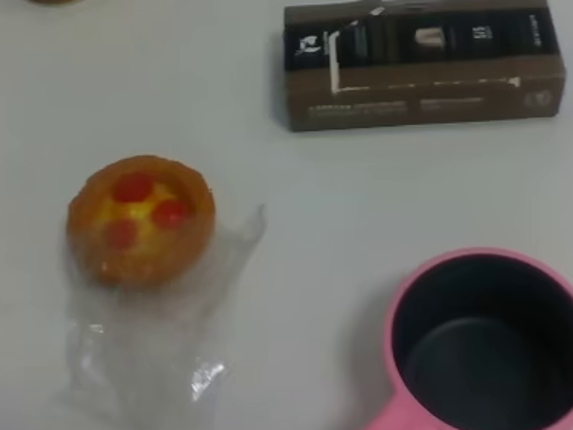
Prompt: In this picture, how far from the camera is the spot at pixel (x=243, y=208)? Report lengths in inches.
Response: Somewhere near 17.9 in.

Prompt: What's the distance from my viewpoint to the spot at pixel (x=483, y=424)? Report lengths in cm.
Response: 37.4 cm, roughly.

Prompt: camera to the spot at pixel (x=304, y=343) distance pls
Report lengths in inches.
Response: The spot at pixel (x=304, y=343) sits about 16.0 in away.

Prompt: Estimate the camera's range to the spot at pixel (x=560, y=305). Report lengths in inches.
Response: Estimated at 14.3 in.

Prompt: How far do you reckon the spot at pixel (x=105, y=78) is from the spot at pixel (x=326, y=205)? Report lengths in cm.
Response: My estimate is 15.7 cm.

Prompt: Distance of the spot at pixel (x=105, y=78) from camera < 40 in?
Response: Yes.

